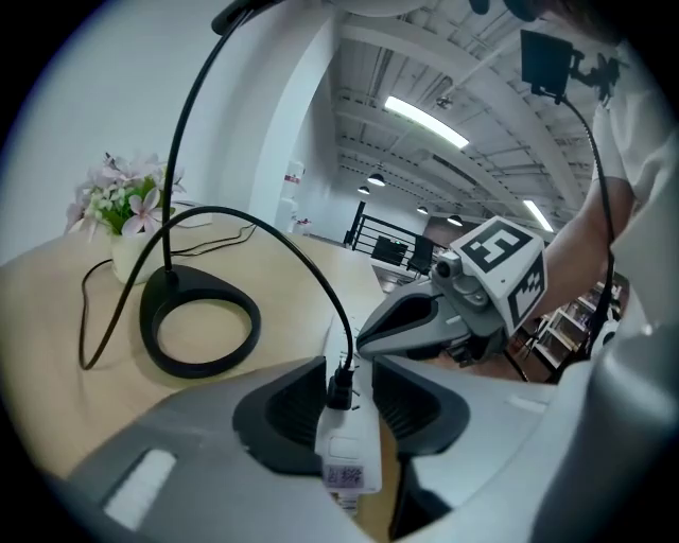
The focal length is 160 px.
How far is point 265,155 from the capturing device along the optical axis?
0.821m

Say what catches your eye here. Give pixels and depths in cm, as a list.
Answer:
- black plug [340, 387]: 10.7 cm

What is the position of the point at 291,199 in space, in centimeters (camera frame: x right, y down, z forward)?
(-54.7, -80.1, 160.3)

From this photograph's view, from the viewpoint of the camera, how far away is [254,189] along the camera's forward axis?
862 mm

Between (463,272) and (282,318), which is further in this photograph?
(282,318)

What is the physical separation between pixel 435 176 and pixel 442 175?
10.82 inches

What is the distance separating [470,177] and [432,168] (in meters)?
0.850

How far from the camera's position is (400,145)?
2.666 metres

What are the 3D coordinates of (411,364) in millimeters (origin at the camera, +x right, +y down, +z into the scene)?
(43, 56, 87)

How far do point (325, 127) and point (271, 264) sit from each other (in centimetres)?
313.1

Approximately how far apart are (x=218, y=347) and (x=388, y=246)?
154.98 inches

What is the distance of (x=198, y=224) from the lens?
1.369 ft

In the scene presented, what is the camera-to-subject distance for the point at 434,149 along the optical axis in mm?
2076

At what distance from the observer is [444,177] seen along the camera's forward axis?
3.016m

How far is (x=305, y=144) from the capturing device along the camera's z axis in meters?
1.870

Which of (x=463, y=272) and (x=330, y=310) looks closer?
(x=463, y=272)

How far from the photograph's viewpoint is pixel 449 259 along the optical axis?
0.456 ft

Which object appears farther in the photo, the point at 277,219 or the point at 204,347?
the point at 277,219
